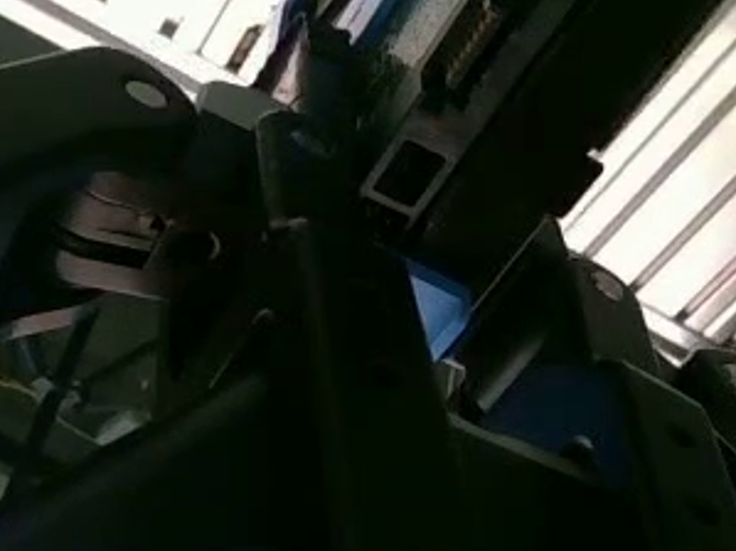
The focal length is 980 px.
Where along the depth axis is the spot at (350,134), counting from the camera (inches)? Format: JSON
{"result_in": 4.9}

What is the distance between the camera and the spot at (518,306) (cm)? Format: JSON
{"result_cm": 13.0}

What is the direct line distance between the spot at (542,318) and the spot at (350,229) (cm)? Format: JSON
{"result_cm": 3.6}

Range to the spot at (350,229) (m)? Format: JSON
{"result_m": 0.102}

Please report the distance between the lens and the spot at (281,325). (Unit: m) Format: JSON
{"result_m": 0.090}

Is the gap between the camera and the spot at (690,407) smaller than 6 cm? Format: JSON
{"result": false}

